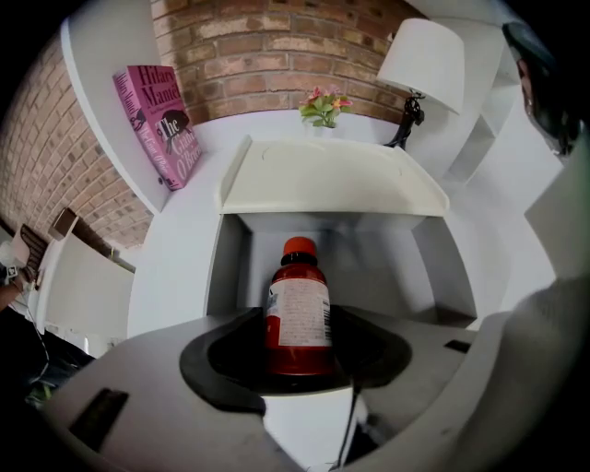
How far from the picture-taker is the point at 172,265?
0.145m

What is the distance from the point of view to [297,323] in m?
0.076

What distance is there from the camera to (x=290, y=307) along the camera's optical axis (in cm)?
8.3

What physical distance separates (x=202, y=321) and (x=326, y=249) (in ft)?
0.418

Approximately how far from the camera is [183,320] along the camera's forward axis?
0.111 m

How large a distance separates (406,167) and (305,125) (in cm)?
28.3

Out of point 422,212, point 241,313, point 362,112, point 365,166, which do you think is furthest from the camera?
point 362,112

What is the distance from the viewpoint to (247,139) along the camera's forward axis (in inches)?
6.13

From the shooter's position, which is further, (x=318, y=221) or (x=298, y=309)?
(x=318, y=221)

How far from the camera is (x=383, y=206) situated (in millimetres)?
111

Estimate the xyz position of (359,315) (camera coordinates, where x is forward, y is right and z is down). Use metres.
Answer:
(0.070, 0.037, 0.047)

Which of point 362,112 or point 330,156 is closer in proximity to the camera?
point 330,156

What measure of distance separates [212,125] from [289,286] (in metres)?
0.412

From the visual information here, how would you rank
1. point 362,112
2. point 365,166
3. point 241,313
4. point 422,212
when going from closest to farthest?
point 241,313, point 422,212, point 365,166, point 362,112

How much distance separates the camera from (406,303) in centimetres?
11.8

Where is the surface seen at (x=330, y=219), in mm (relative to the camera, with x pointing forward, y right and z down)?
(143, 36, -16)

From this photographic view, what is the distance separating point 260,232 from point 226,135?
12.82 inches

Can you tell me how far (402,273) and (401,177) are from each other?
11.5cm

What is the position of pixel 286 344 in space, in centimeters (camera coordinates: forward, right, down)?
(6.8, -0.6, 6.3)

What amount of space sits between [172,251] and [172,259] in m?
0.013

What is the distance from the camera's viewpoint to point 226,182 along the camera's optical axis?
106 mm

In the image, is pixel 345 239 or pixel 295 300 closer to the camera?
pixel 295 300

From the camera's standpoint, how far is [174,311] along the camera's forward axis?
0.377ft
